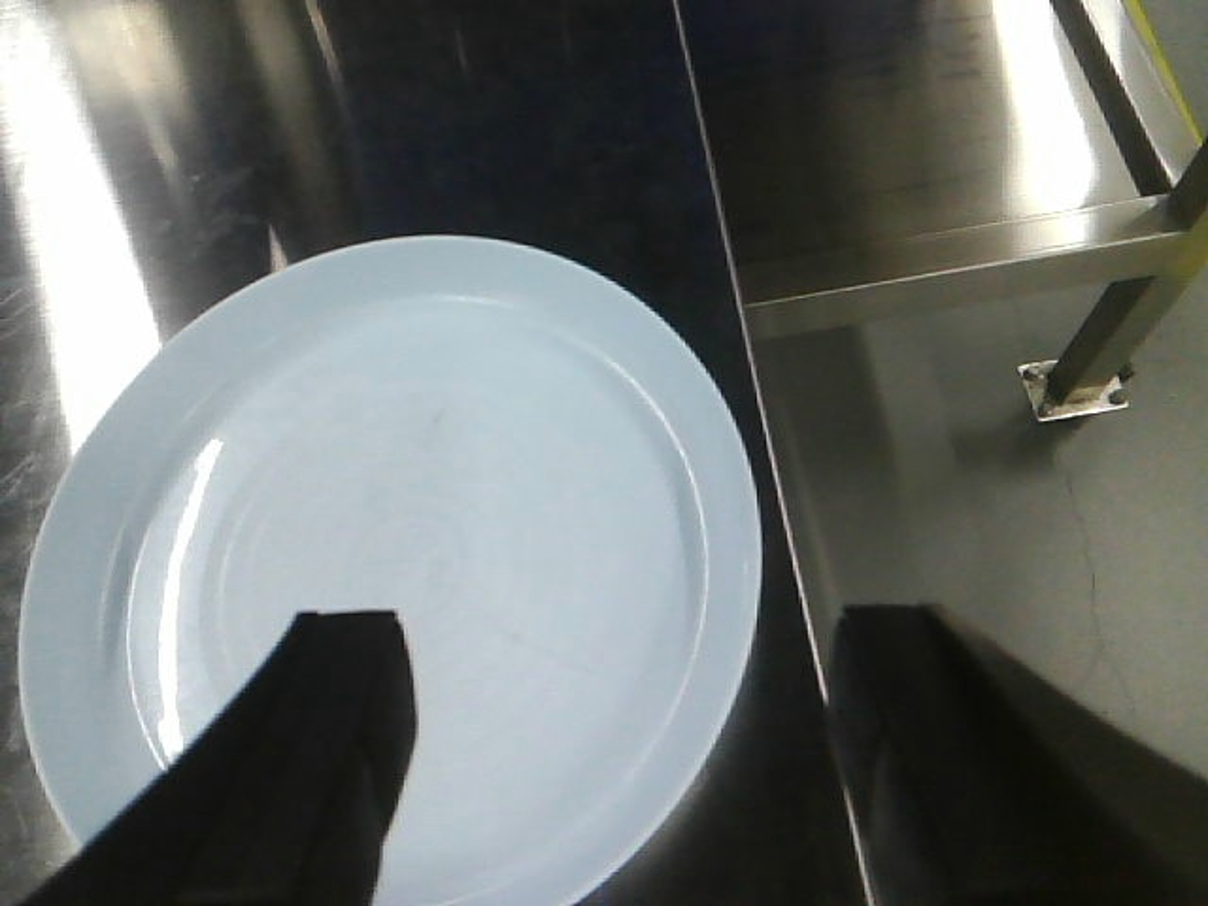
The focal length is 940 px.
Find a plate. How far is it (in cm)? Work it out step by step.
Location: (450, 433)
Endpoints: (59, 492), (750, 636)
Size in pixels = sqrt((750 - 59)^2 + (636 - 492)^2) = 706 px
Actual size: about 18.5 cm
Distance = focal length * actual size / size in pixels = 940 * 18.5 / 706 = 24.6 cm
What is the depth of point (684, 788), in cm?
20.6
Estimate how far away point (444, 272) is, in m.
0.28
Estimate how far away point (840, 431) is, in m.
1.11
